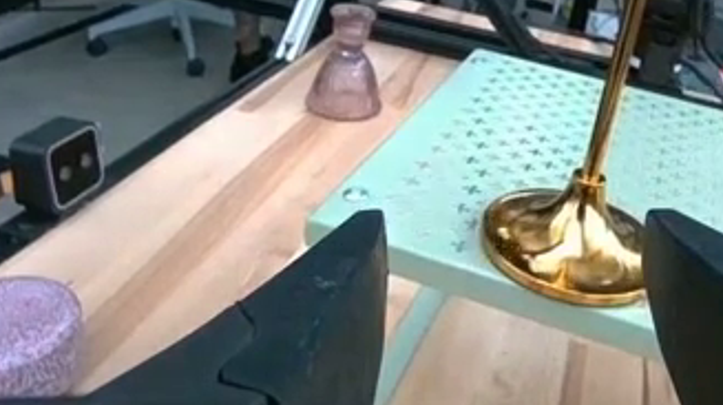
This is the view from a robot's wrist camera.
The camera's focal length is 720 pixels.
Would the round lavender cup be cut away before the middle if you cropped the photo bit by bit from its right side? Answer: No
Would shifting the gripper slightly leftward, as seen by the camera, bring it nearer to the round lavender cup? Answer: Yes
